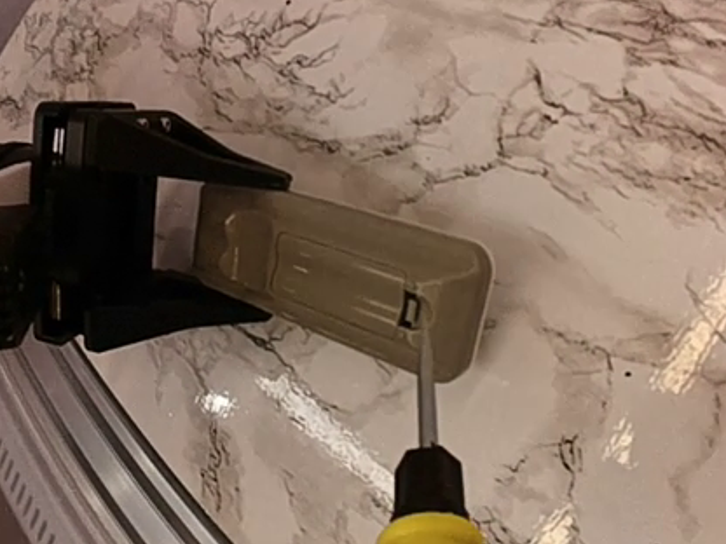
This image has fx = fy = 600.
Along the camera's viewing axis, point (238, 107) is 31.6 cm out.
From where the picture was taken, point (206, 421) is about 27.6 cm away.
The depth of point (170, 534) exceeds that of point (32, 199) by 5.6 cm.
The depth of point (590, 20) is 23.4 cm.
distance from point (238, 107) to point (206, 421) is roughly 16.5 cm
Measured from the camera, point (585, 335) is 20.7 cm away.
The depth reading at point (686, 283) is 19.3 cm.
